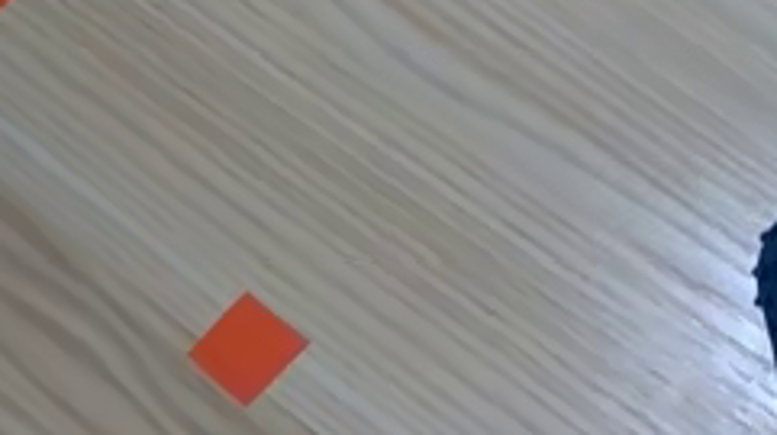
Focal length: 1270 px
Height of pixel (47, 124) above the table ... 0.0 centimetres
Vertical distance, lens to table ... 27.5 centimetres
